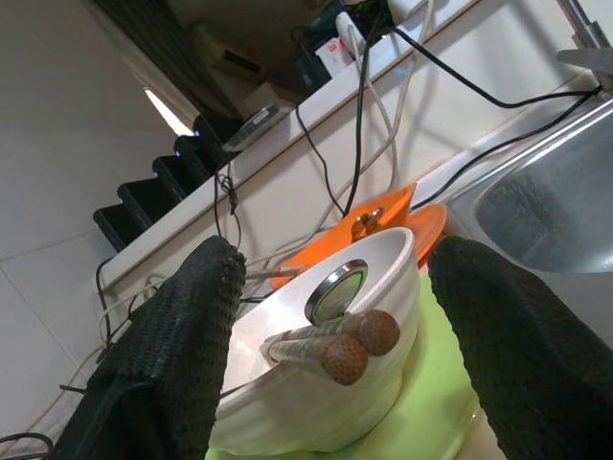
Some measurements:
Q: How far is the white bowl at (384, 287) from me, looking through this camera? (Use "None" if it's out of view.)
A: About 148 mm
